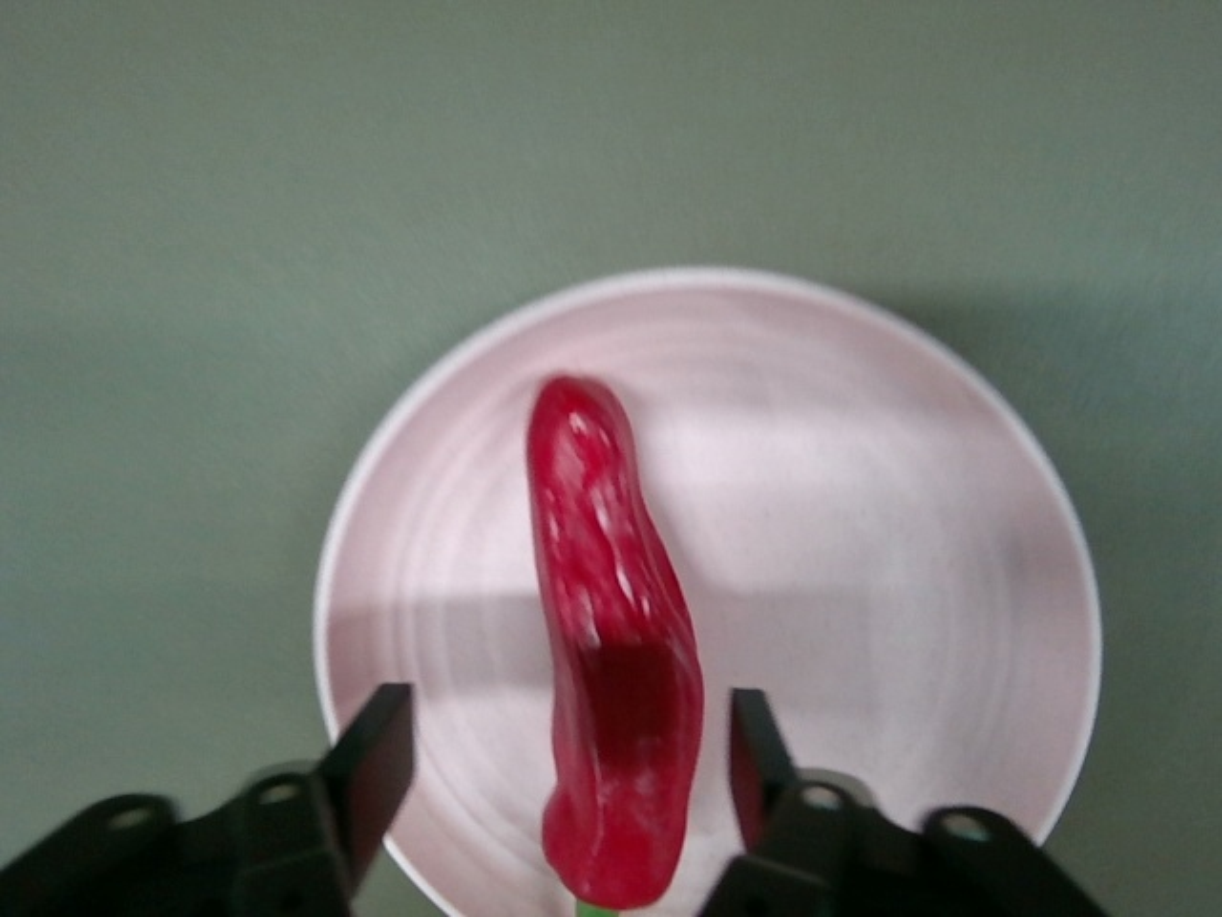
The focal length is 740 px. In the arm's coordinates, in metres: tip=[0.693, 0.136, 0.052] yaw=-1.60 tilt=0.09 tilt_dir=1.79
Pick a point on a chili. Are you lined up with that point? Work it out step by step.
Chili: pixel (611, 650)
Where the gripper would land: (579, 718)
Offset right in the image ≈ 0.008 m
Offset up in the image ≈ 0.017 m
Image right, in the arm's axes = (cos(yaw), sin(yaw)) = (cos(-1.60), sin(-1.60)) = (-0.029, -1.000)
Image up, in the arm's axes = (-sin(yaw), cos(yaw)) = (1.000, -0.029)
Move = offset right × image right + offset up × image up = 0.008 × (-0.029, -1.000) + 0.017 × (1.000, -0.029) = (0.017, -0.008) m
Goal = tip + move = (0.693, 0.136) + (0.017, -0.008) = (0.710, 0.128) m
Length of the move = √(0.017² + (-0.008)²) = 0.019 m
Lined up (within 0.02 m)? 0.019 < 0.02, so yes
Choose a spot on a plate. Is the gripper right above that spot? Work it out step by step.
Plate: pixel (860, 574)
Where the gripper would land: (579, 718)
Offset right in the image ≈ 0.073 m
Offset up in the image ≈ 0.026 m
Image right, in the arm's axes = (cos(yaw), sin(yaw)) = (cos(-1.60), sin(-1.60)) = (-0.029, -1.000)
Image up, in the arm's axes = (-sin(yaw), cos(yaw)) = (1.000, -0.029)
Move = offset right × image right + offset up × image up = 0.073 × (-0.029, -1.000) + 0.026 × (1.000, -0.029) = (0.024, -0.074) m
Goal = tip + move = (0.693, 0.136) + (0.024, -0.074) = (0.717, 0.062) m
Length of the move = √(0.024² + (-0.074)²) = 0.078 m
Lined up (within 0.02 m)? 0.078 ≥ 0.02, so no
